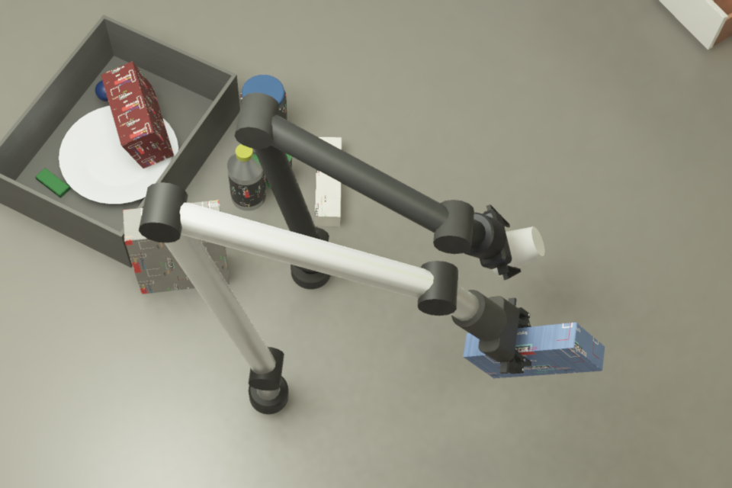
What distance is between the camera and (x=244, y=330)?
1.641 m

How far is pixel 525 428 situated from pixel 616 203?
503mm

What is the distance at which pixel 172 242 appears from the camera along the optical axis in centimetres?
139.6

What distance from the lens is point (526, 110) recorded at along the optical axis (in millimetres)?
2231

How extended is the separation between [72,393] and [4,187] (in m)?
0.402

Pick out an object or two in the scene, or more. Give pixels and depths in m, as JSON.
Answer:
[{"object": "block", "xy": [52, 182], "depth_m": 2.084}]

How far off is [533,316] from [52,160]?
96.3 cm

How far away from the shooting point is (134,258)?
1.876 m

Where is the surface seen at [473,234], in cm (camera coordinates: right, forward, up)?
(16.2, 166.6, 1.4)

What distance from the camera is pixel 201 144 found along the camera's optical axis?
2.083m

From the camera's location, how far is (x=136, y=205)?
208.3 cm

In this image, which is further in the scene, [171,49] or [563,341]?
[171,49]

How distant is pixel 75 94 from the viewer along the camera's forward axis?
2.168 meters

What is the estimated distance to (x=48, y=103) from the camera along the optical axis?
2.087 meters

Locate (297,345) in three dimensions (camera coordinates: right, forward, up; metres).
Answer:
(-0.122, 1.966, -0.182)

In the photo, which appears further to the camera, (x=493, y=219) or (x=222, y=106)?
(x=222, y=106)

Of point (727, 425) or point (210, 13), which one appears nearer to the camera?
point (727, 425)

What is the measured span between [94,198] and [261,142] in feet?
1.895
